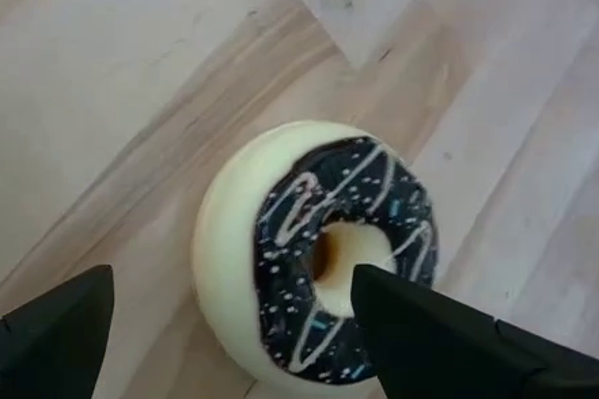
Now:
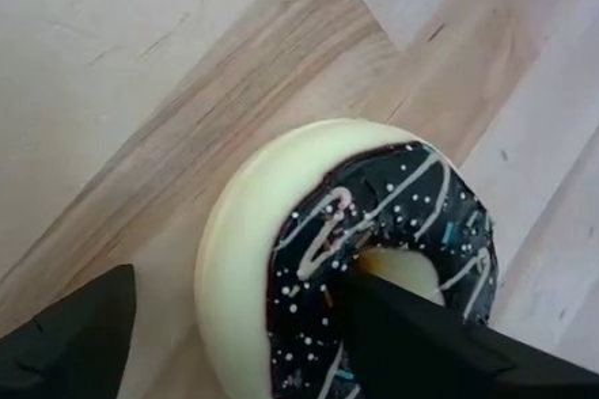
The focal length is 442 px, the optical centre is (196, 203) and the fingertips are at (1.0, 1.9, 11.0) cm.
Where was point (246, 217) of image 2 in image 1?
[234, 198]
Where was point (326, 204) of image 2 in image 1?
[296, 185]
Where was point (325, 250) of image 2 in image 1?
[297, 222]
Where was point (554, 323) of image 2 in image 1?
[502, 301]
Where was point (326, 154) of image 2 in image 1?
[296, 146]
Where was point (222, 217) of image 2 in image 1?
[213, 199]
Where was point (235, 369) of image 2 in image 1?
[229, 323]
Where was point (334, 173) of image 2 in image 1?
[302, 161]
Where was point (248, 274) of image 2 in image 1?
[237, 242]
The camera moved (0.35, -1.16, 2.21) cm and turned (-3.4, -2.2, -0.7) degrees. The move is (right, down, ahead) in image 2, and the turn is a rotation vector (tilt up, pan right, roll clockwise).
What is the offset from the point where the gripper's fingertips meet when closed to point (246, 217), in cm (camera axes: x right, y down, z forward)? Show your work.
Same point in image 1: (234, 198)
Lens distortion: small
Corrected for the turn = (234, 198) rotated by (3.4, 2.2, 0.7) degrees = (251, 172)
Parallax in y = 172 - 217 = -45 px
Pixels from centre = 172 - 203 = -31 px
Depth = (focal length * move down - pixels from centre * move ahead) / parallax = (442 * (-1.16) - (-31) * 2.21) / (-45) = (-512.72 - (-68.51)) / (-45) = -444.21 / (-45) = 9.9 cm
Right of the camera = (x - centre x) * depth / focal length = (246 - 196) * 9.9 / 442 = 1.1 cm
Down from the camera = (y - centre y) * depth / focal length = (217 - 203) * 9.9 / 442 = 0.3 cm
Offset = (right, down, depth) - fingertips = (1.1, 0.3, 9.9) - (1.0, 1.9, 11.0) = (0.1, -1.6, -1.1) cm
Would the fingertips close on that exact spot? no
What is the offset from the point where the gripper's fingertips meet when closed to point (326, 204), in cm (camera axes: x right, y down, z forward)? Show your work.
Same point in image 1: (296, 185)
Lens distortion: small
Corrected for the turn = (296, 185) rotated by (3.4, 2.2, 0.7) degrees = (315, 160)
Parallax in y = 160 - 204 = -44 px
Pixels from centre = 160 - 203 = -43 px
Depth = (focal length * move down - pixels from centre * move ahead) / parallax = (442 * (-1.16) - (-43) * 2.21) / (-44) = (-512.72 - (-95.03)) / (-44) = -417.69 / (-44) = 9.5 cm
Right of the camera = (x - centre x) * depth / focal length = (326 - 196) * 9.5 / 442 = 2.8 cm
Down from the camera = (y - centre y) * depth / focal length = (204 - 203) * 9.5 / 442 = 0.0 cm
Offset = (right, down, depth) - fingertips = (2.8, 0.0, 9.5) - (1.0, 1.9, 11.0) = (1.8, -1.9, -1.5) cm
Would the fingertips close on that exact spot? no
